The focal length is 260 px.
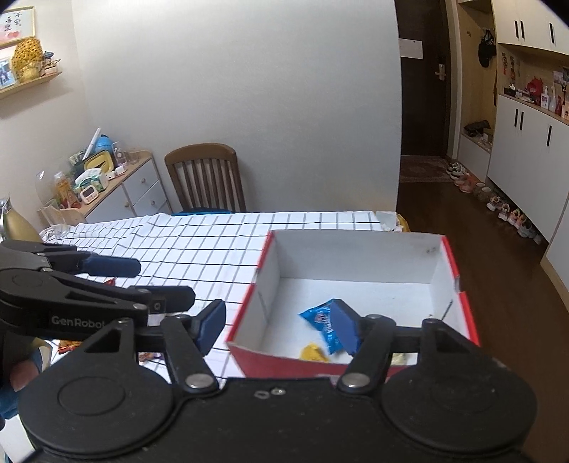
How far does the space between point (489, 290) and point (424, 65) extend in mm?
2059

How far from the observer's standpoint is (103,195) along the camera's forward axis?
852mm

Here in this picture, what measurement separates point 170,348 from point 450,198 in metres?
2.238

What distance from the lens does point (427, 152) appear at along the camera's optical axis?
2.323 metres

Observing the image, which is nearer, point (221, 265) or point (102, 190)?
point (221, 265)

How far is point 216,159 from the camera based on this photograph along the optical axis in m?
1.108

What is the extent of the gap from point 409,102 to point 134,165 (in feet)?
7.723

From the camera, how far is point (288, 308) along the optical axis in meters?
0.386

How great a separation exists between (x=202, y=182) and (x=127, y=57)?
2.475 feet

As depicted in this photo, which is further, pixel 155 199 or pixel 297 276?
pixel 155 199

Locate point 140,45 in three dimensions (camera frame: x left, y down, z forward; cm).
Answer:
(62.7, -88.9, 81.7)

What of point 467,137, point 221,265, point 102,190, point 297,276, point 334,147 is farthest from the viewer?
point 467,137

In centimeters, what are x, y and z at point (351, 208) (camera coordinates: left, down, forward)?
(-35.0, -16.7, 125.7)

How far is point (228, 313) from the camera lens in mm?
395

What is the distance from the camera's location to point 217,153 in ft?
3.475

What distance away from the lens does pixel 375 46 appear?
77.4 cm

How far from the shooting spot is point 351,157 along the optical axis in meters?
1.098

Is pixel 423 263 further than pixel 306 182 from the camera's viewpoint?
No

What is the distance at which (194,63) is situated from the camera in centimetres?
88.7

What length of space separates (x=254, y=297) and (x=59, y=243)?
30.75 inches

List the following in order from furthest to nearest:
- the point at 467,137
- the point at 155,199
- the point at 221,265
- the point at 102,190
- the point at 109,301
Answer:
the point at 467,137 > the point at 155,199 > the point at 102,190 > the point at 221,265 > the point at 109,301

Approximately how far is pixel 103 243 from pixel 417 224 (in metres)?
1.720

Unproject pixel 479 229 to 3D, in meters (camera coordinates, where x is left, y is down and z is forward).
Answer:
(-1.389, -0.096, 1.449)
